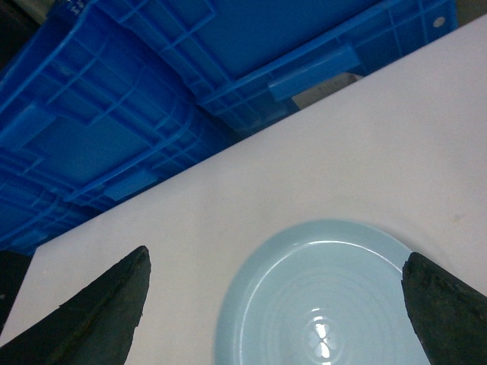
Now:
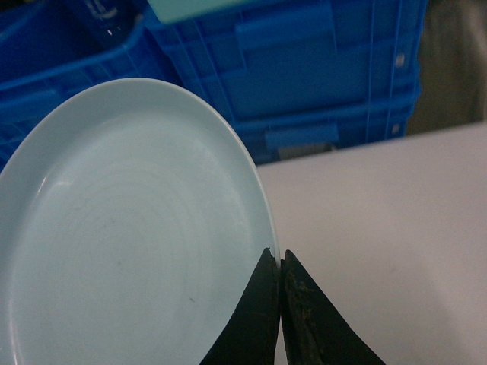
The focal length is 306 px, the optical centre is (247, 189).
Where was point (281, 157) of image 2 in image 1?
[299, 106]
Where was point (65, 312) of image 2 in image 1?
out of view
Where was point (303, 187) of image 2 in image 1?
[325, 135]
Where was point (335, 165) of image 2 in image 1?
[361, 96]
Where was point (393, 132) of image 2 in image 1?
[437, 28]
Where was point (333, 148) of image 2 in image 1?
[359, 77]
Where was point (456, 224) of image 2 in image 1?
out of view
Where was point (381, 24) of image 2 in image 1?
out of view
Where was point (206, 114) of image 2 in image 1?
moved
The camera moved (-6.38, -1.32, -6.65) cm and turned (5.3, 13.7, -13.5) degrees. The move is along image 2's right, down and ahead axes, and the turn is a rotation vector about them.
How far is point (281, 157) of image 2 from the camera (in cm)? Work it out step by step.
Match in image 1: (299, 106)
Lens distortion: small
Without the rotation = (299, 106) rotated by (-5.3, -13.7, 13.5) degrees = (240, 142)
Shift in x = 240 - 281 = -41 px
Pixels from centre = 240 - 247 = -7 px
Depth = (focal length * move right - pixels from centre * move ahead) / shift = (306 * (-6.38) - (-7) * (-6.65)) / (-41) = (-1952.28 - 46.55) / (-41) = -1998.83 / (-41) = 48.8 cm
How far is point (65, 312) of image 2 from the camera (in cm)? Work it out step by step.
Match in image 1: out of view, so can't triangulate
Depth ≈ 14.5 cm
